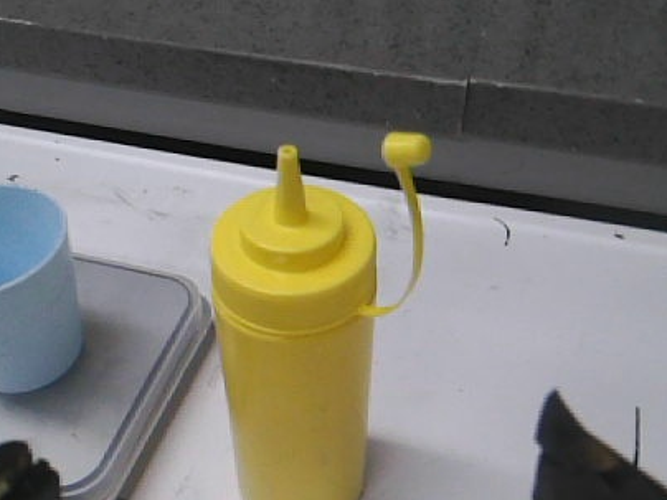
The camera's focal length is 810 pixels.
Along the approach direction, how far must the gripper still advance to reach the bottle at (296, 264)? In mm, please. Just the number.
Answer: 164
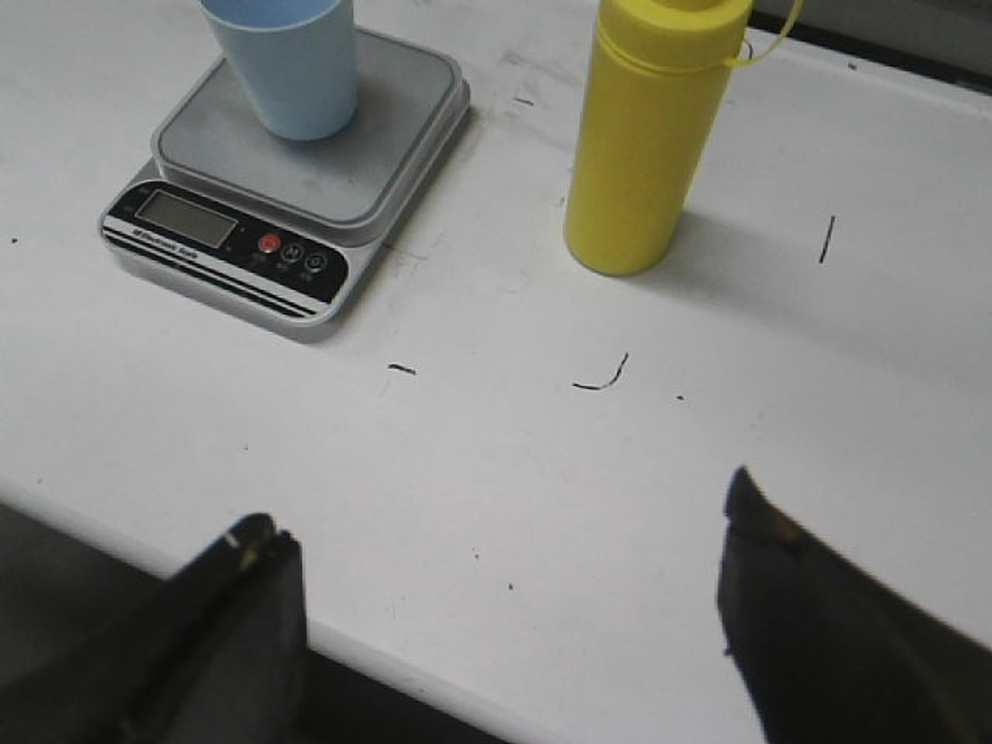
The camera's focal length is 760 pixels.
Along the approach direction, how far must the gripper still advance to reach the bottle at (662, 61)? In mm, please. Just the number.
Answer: 231
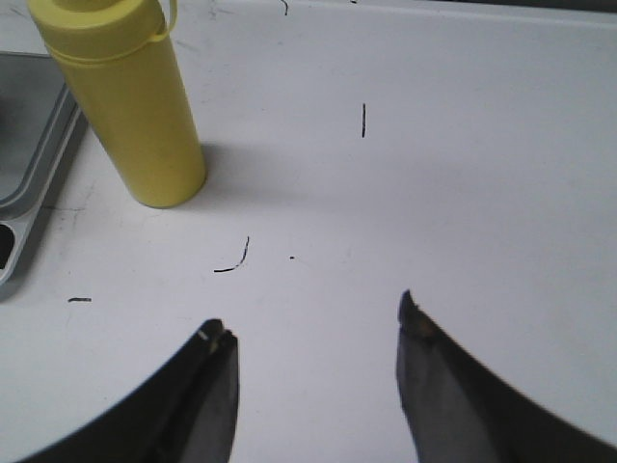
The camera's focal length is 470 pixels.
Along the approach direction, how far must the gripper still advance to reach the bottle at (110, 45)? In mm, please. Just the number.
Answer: 153
